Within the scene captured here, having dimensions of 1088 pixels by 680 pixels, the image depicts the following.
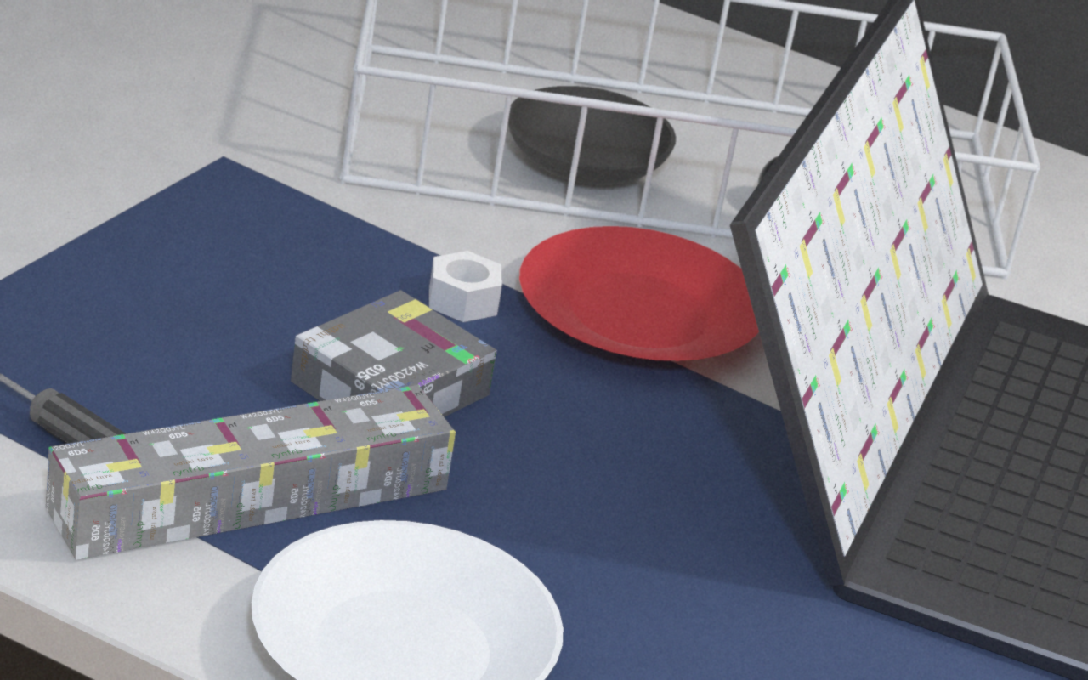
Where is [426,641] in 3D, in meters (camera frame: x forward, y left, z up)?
(1.256, 0.055, -0.141)

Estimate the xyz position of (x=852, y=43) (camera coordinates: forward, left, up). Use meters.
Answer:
(1.839, -0.211, 0.203)

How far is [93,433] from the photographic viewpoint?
133.1 centimetres

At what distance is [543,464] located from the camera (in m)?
1.40

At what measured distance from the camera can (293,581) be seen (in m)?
1.26

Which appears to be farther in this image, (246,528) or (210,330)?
(210,330)

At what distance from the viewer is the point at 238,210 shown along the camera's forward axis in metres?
1.57

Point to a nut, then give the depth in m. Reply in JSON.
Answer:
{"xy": [465, 286], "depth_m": 1.496}

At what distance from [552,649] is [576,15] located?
723 millimetres

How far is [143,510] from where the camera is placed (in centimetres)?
127.7

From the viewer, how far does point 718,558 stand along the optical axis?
4.435ft

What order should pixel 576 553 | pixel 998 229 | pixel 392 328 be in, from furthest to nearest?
pixel 998 229
pixel 392 328
pixel 576 553

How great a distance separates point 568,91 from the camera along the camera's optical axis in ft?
5.60

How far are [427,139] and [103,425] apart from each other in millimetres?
342

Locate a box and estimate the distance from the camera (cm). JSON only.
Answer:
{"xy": [246, 470], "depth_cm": 129.4}

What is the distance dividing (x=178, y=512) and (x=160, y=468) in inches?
0.91

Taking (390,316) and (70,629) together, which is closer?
(70,629)

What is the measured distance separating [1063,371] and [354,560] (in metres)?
0.47

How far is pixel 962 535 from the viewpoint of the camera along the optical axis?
1.38 metres
